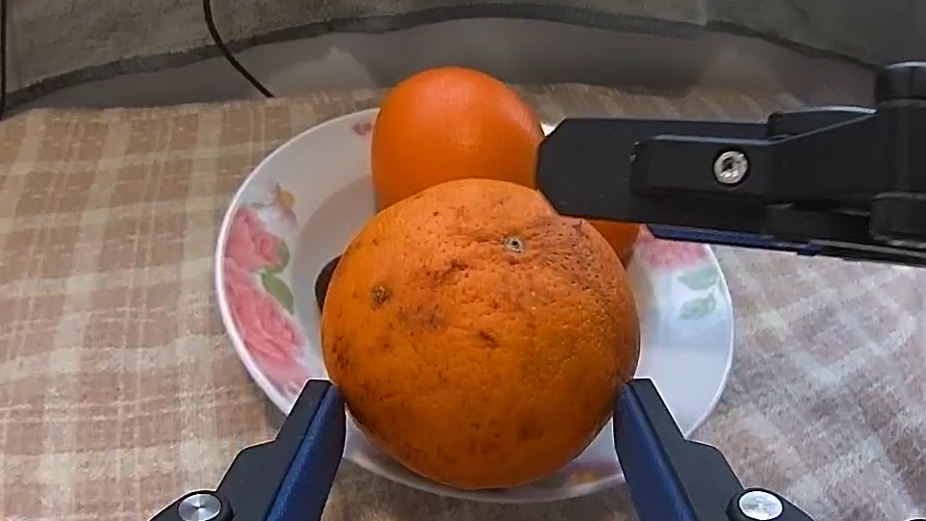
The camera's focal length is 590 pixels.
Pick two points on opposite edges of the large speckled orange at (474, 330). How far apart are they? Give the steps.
Real size ≈ 6.5 cm
Edges: (343, 250), (611, 415)
Size in the image = √((611 - 343)² + (415 - 250)²) = 315 px
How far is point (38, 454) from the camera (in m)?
0.138
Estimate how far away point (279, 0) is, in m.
0.290
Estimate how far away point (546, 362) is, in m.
0.106
